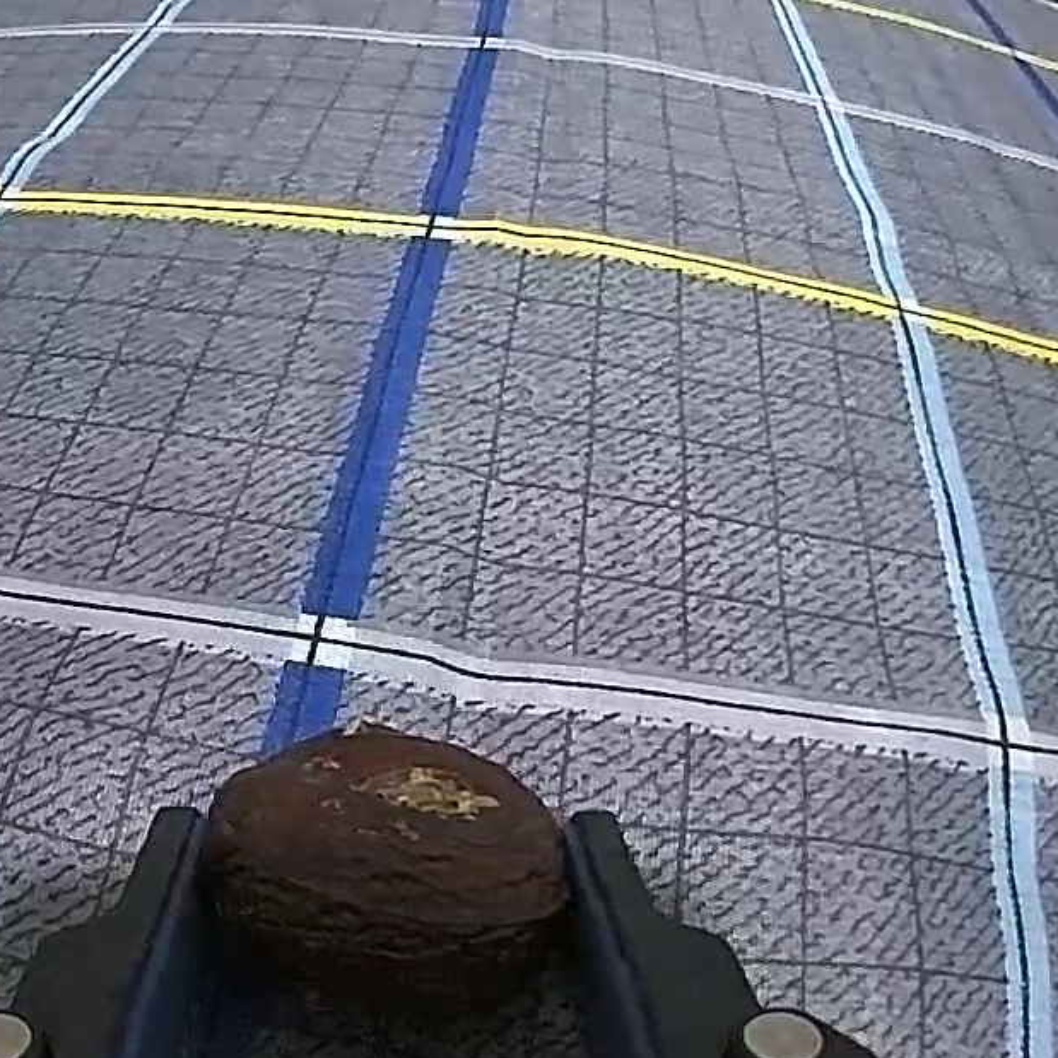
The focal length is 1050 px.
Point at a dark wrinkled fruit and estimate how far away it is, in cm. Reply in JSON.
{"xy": [383, 865], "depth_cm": 10.5}
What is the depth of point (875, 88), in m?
0.280
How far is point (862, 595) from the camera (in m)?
0.154
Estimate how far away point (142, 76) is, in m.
0.268
